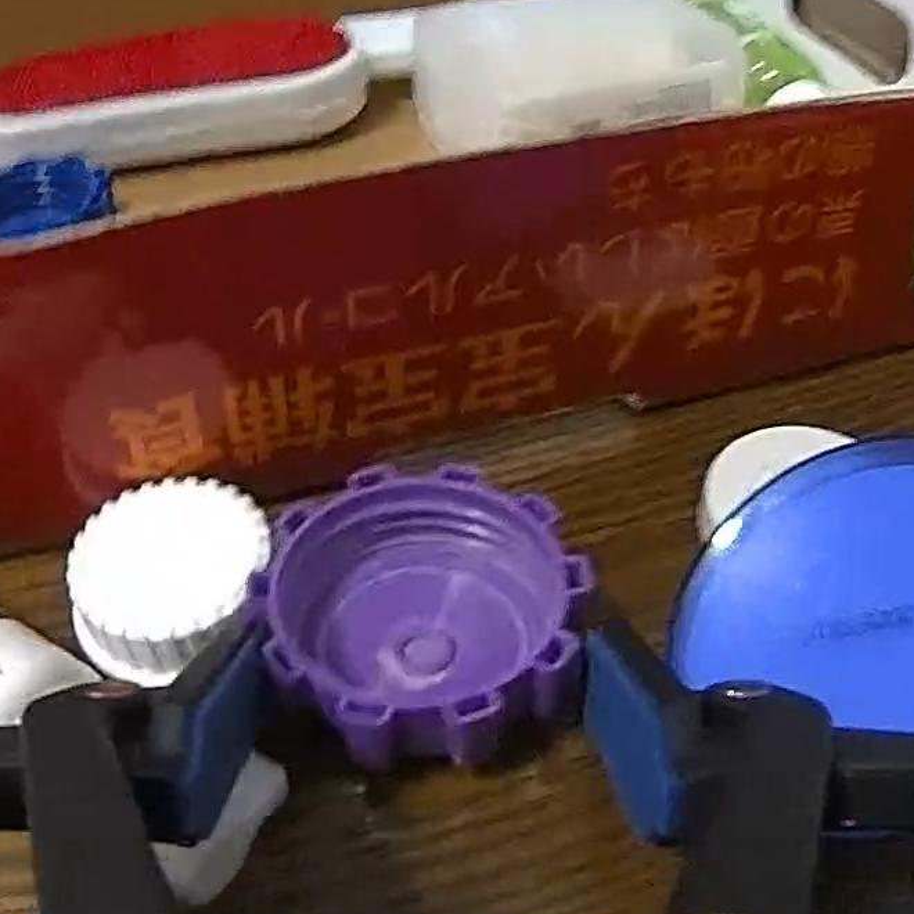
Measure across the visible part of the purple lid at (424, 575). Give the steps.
Actual size ≈ 4.2 cm
Edges: (419, 477), (435, 755)
Apparent size = √((435 − 419)² + (755 − 477)²) = 278 px
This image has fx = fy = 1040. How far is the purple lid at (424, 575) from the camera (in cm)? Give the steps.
Depth = focal length × actual size ÷ apparent size = 1040 × 4.2 ÷ 278 = 15.7 cm
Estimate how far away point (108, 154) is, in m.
0.302
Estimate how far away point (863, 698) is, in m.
0.127
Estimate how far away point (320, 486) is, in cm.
20.4
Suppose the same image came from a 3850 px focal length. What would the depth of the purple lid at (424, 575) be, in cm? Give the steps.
Depth = focal length × actual size ÷ apparent size = 3850 × 4.2 ÷ 278 = 58.2 cm
